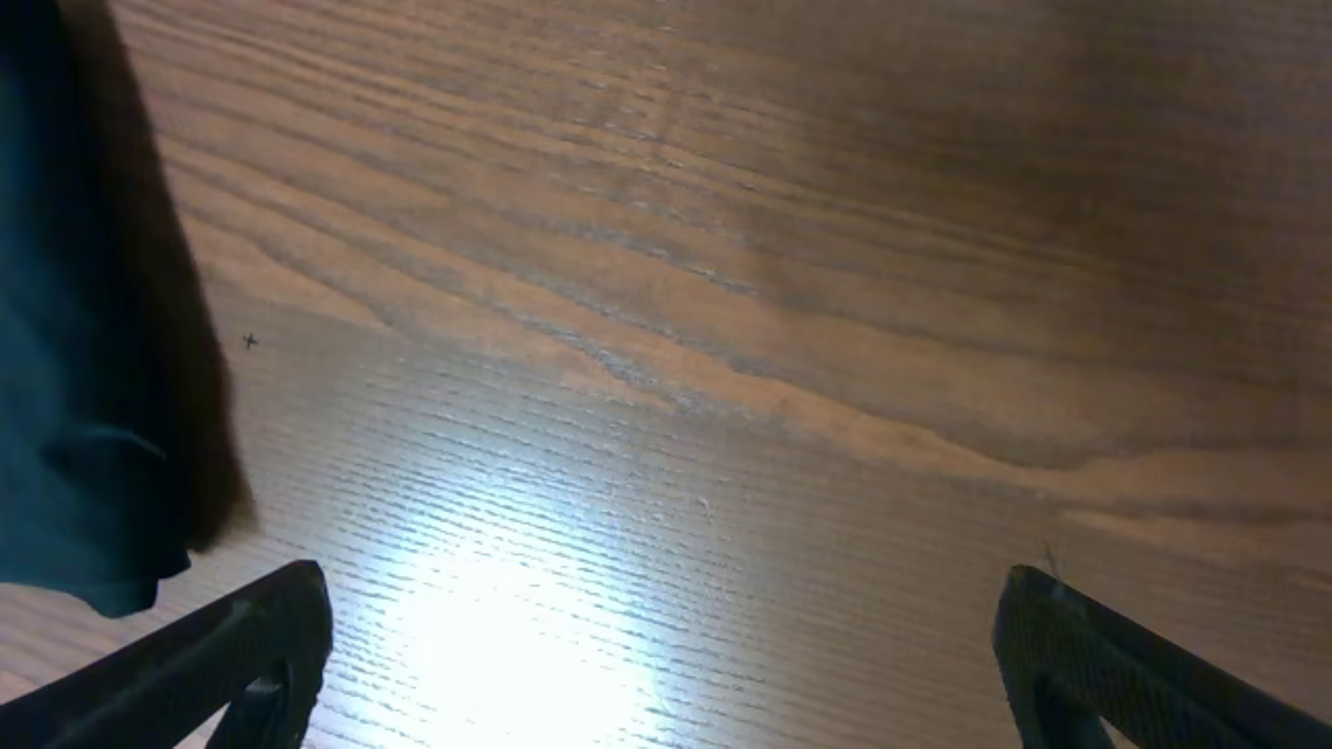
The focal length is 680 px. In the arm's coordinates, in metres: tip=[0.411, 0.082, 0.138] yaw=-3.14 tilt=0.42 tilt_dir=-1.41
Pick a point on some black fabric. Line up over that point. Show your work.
Black fabric: pixel (90, 450)
Going straight down, the gripper lands at: (690, 463)
Error right in the image ≈ -0.218 m
Error up in the image ≈ 0.001 m
Image right, in the arm's axes = (cos(yaw), sin(yaw)) = (cos(-3.14), sin(-3.14)) = (-1.000, -0.002)
Image up, in the arm's axes = (-sin(yaw), cos(yaw)) = (0.002, -1.000)
Move = error right * image right + error up * image up = -0.218 * (-1.000, -0.002) + 0.001 * (0.002, -1.000) = (0.218, -0.001) m
Goal = tip + move = (0.411, 0.082) + (0.218, -0.001) = (0.629, 0.081) m
Distance to move = sqrt(0.218^2 + (-0.001)^2) = 0.218 m
Already lined up (within 0.02 m)? 0.218 >= 0.02, so no
